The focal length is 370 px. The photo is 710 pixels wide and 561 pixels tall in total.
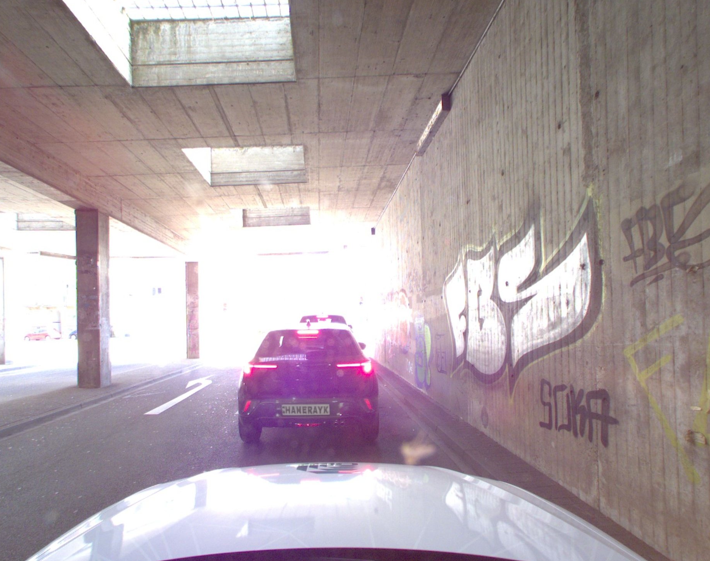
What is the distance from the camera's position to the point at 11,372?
1236 cm

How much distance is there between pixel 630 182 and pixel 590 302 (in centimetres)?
85

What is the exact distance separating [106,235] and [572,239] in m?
9.36

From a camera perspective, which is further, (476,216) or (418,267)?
(418,267)

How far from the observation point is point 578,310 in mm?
3154

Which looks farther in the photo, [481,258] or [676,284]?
[481,258]

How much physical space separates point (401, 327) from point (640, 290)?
7.16 meters

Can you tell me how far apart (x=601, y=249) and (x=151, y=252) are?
56.2 ft

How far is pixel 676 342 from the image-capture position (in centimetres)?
232

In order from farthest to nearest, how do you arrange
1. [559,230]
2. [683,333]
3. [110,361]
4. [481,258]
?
[110,361] → [481,258] → [559,230] → [683,333]

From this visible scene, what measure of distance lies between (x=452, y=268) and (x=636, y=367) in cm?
353

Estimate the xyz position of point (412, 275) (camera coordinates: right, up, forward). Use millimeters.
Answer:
(1229, 66, 8421)

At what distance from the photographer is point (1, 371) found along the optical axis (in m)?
12.7

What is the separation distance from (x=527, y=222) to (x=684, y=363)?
196cm

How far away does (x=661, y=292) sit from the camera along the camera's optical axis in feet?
8.01

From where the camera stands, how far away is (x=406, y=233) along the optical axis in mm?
9091

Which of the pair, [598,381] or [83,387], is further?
[83,387]

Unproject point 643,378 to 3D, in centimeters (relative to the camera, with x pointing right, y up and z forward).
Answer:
(182, -63, 251)

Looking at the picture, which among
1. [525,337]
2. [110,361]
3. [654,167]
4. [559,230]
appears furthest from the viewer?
[110,361]

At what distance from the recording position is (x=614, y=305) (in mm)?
2779

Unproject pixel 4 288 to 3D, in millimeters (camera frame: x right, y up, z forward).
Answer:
(-14666, -311, 14393)

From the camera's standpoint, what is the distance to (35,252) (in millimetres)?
15772

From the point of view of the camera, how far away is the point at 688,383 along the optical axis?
87.3 inches
